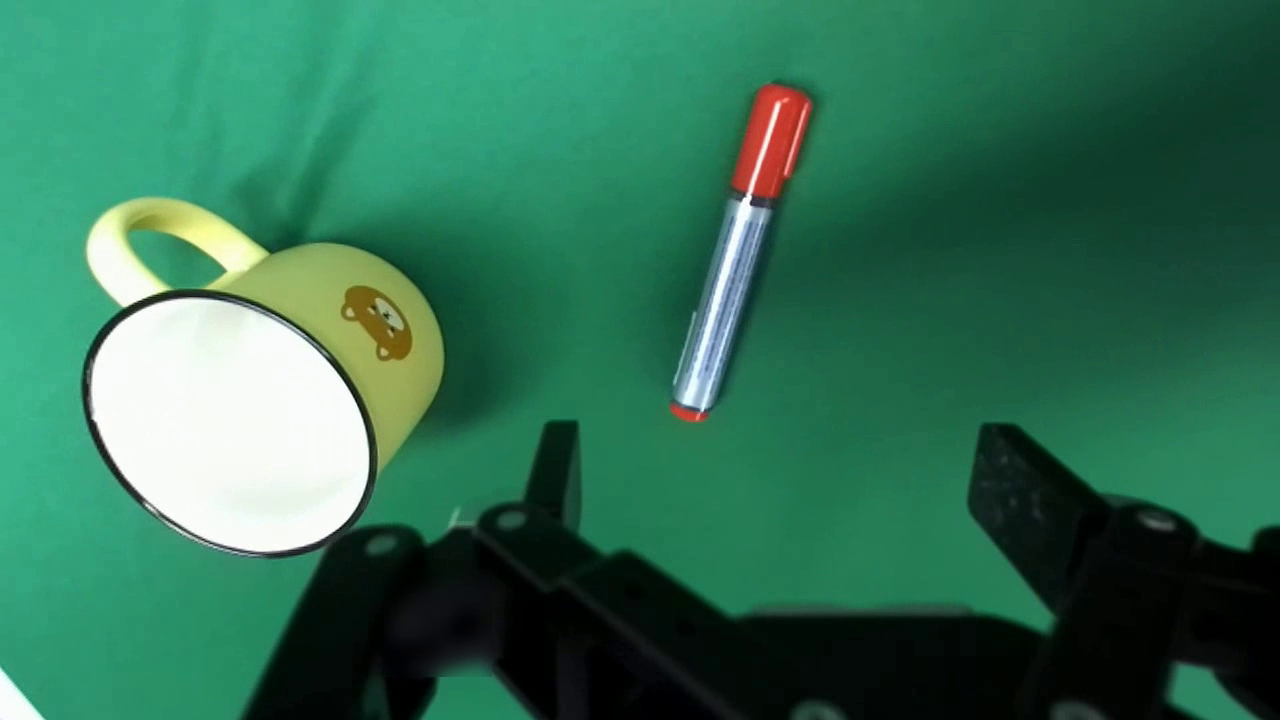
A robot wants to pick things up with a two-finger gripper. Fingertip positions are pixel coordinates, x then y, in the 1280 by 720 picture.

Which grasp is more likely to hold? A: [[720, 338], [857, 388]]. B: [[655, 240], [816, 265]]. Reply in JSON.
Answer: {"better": "B", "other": "finger_hits_object"}

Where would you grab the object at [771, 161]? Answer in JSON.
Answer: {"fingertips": [[682, 250], [783, 276]]}

